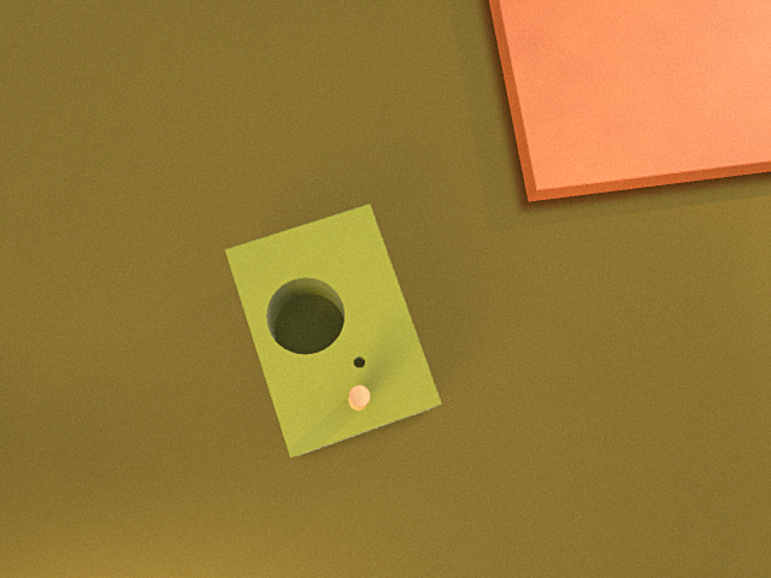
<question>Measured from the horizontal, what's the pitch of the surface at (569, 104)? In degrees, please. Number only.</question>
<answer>0</answer>
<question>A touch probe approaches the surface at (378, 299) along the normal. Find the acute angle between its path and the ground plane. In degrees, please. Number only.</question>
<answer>90</answer>
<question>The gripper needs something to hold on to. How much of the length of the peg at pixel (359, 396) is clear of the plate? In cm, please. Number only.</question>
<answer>2.6</answer>
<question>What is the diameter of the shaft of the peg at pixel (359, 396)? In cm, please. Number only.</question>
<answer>0.7</answer>
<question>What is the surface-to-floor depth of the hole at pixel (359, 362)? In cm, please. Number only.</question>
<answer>0.5</answer>
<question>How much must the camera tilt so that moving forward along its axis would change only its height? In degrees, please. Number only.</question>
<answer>12</answer>
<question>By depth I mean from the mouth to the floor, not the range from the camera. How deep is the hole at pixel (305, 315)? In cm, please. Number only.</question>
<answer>3.0</answer>
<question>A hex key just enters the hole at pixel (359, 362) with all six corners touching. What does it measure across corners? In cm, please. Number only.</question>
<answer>0.4</answer>
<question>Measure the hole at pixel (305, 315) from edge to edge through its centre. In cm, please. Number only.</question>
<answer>2.8</answer>
